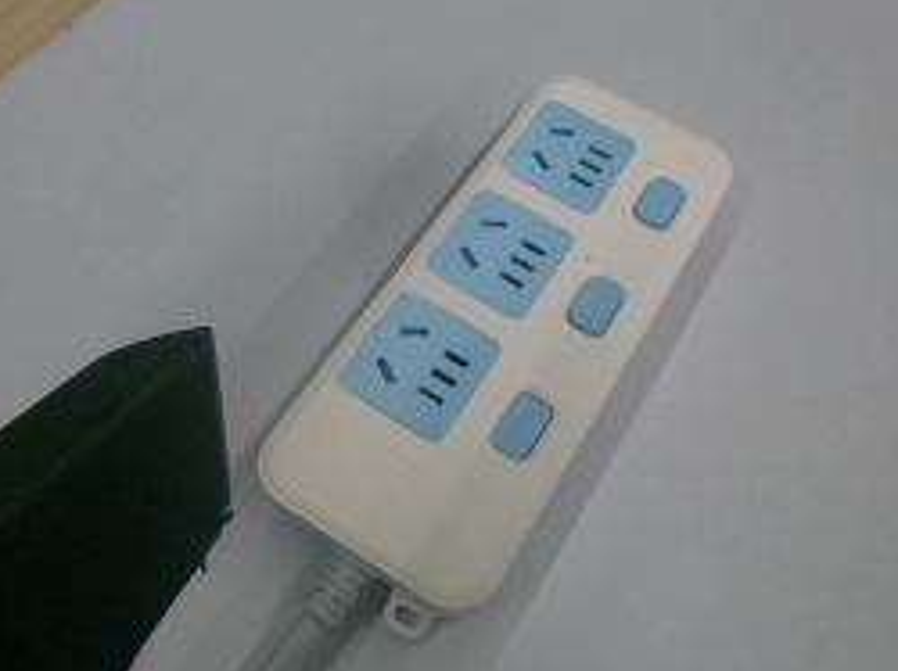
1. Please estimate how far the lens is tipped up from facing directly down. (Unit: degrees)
23
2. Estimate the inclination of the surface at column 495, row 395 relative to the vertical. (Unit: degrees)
89
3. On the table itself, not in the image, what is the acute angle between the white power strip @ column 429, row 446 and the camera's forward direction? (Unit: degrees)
35
